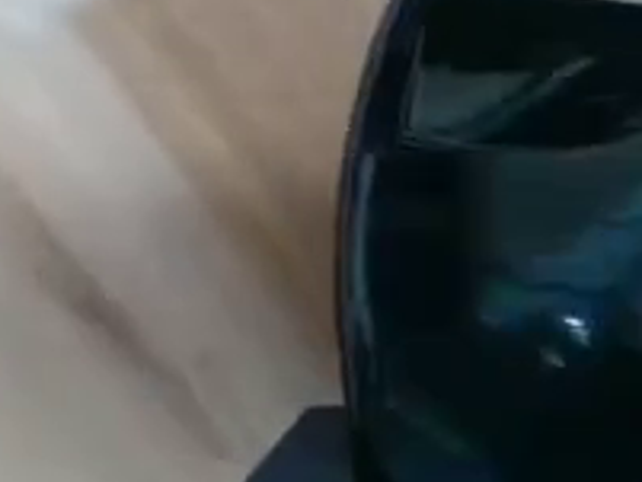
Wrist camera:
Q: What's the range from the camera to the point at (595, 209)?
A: 12.8 cm
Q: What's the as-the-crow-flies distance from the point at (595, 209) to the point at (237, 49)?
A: 5.1 cm
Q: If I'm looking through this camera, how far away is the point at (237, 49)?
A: 14.1 cm
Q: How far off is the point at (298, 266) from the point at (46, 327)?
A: 3.7 cm
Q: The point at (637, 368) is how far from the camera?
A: 13.2 cm
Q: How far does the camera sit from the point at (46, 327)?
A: 14.8 cm
